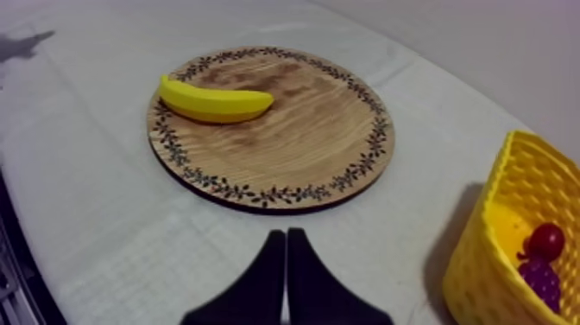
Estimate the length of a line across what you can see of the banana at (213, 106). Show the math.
Real size ≈ 3.6 cm
Edge pixels: (211, 122), (216, 90)
Size in pixels = √((216 - 211)² + (122 - 90)²) = 32 px
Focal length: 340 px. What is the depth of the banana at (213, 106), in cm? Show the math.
Distance from the camera = focal length × real size / size in pixels = 340 × 3.6 / 32 = 38.2 cm
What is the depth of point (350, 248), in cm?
29.9
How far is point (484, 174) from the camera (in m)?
0.405
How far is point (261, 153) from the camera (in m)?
0.358
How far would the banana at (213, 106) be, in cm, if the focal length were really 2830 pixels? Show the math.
Distance from the camera = focal length × real size / size in pixels = 2830 × 3.6 / 32 = 318.4 cm
